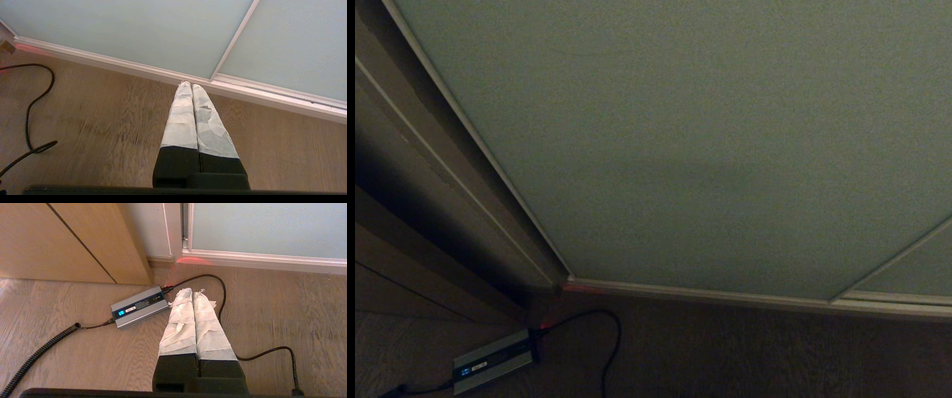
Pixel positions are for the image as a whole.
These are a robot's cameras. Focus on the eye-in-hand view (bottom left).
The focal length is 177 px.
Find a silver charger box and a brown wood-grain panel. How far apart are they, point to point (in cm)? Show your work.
Silver charger box: at (139, 307), depth ≈ 71.7 cm
Brown wood-grain panel: at (67, 240), depth ≈ 52.1 cm
Gap in the image plane ≈ 26.8 cm
Depth gap = 71.7 - 52.1 = 19.6 cm
Total distance = √(gap in the image plane² + depth gap²) = √(26.8² + 19.6²) = 33.2 cm
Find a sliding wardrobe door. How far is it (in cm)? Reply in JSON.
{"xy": [265, 227], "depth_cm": 60.3}
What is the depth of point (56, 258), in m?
0.62
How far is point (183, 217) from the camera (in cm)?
62.8
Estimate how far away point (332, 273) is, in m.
0.78
